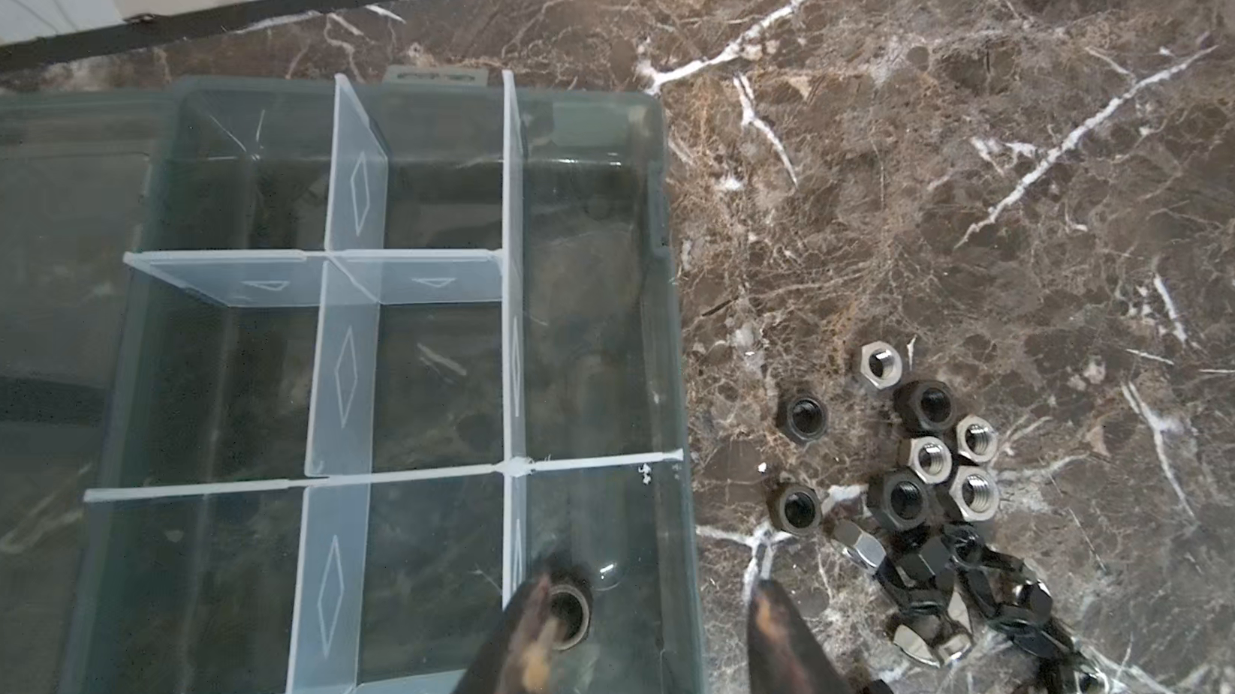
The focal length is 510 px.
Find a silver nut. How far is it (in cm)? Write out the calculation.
Position in the image: (926, 455)
Edges: (903, 440), (950, 474)
Apparent size = √((950 - 903)² + (474 - 440)²) = 58 px
Real size ≈ 2.7 cm
Depth = focal length × real size / apparent size = 510 × 2.7 / 58 = 23.7 cm
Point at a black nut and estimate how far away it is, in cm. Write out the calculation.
Position in the image: (926, 398)
Edges: (894, 407), (954, 407)
Apparent size = 954 - 894 = 60 px
Real size ≈ 2.9 cm
Depth = focal length × real size / apparent size = 510 × 2.9 / 60 = 24.6 cm
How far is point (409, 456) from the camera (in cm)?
21.9
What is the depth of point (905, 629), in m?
0.23
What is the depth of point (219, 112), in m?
0.21
